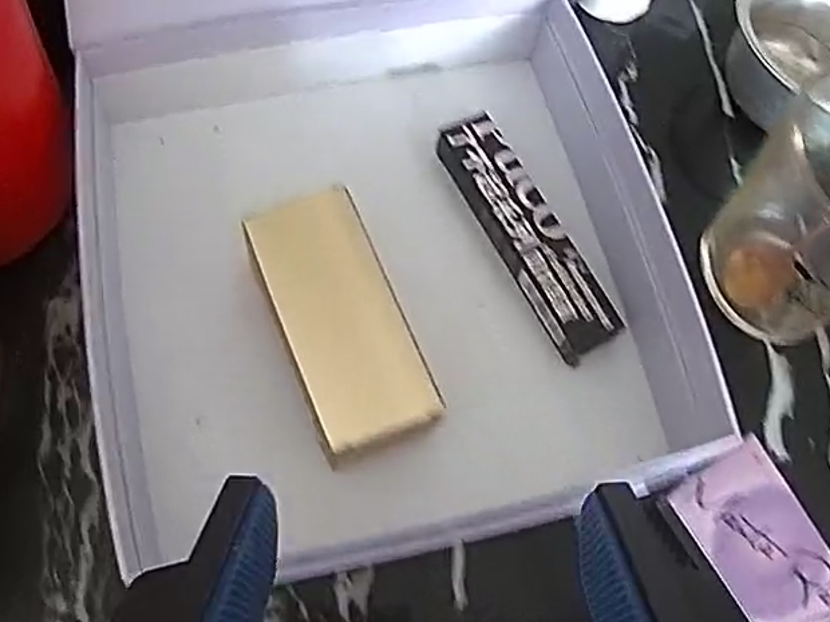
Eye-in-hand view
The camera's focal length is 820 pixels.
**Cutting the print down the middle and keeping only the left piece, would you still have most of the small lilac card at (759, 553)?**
No.

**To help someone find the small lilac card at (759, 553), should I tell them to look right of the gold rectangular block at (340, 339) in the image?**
Yes.

